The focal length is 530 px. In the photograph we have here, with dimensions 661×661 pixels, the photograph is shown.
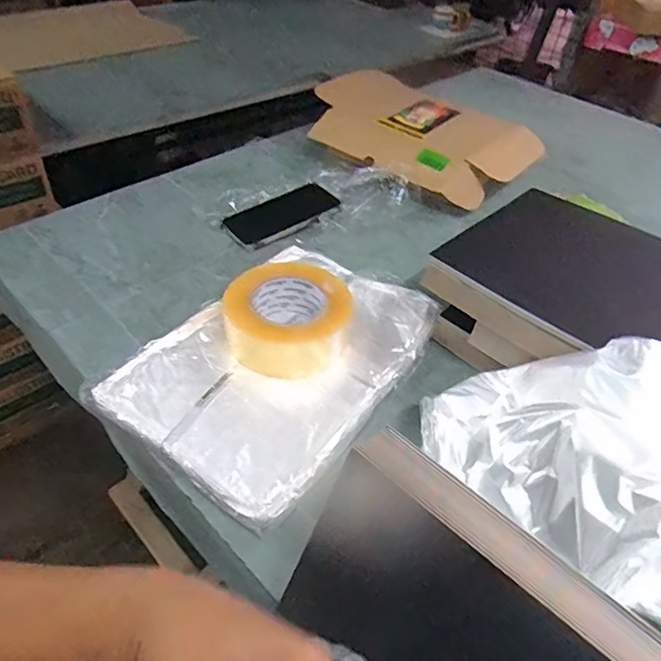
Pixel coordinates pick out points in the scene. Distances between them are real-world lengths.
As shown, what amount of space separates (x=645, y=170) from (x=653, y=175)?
1.00 inches

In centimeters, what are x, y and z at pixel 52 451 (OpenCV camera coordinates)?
(-82.4, 35.9, 156.9)

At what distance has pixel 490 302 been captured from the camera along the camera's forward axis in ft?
1.78

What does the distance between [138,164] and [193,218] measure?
2.909 ft

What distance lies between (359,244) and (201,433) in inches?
15.38

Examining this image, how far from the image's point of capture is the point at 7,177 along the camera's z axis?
113.9 cm

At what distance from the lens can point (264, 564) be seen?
41.9 cm

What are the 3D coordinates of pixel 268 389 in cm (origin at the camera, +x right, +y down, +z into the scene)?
(-6.2, 6.0, 53.5)

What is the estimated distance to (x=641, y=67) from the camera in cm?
186.7

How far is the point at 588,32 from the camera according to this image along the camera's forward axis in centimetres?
196.7

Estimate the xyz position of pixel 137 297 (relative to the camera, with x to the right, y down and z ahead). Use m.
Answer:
(-0.241, -0.042, 0.662)

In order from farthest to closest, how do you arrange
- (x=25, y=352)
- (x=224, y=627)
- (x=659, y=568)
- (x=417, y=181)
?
1. (x=25, y=352)
2. (x=417, y=181)
3. (x=659, y=568)
4. (x=224, y=627)

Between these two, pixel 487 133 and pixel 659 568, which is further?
pixel 487 133

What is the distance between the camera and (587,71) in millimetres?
2016

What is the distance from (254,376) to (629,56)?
203.9 centimetres

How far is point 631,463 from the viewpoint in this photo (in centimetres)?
37.9

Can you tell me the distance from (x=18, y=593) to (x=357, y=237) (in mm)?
614

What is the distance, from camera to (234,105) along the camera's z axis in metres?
1.63

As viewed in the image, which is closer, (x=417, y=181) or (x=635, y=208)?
(x=417, y=181)

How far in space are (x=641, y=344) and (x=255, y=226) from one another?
51.6 cm

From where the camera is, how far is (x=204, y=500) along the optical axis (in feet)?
1.50

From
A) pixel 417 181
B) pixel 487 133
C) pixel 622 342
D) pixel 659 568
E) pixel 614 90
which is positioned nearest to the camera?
pixel 659 568

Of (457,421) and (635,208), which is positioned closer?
(457,421)
